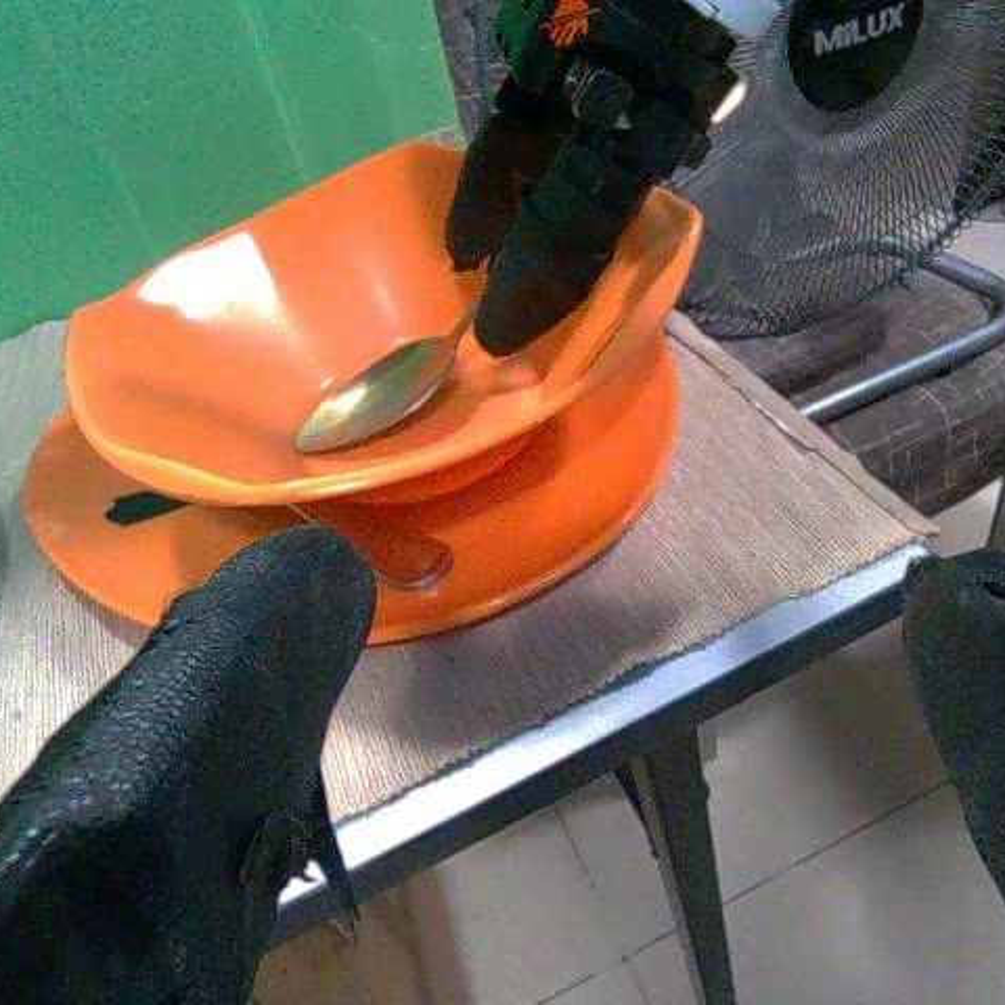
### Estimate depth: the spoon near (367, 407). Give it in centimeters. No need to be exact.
29 cm

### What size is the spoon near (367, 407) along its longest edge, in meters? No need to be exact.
0.06 m

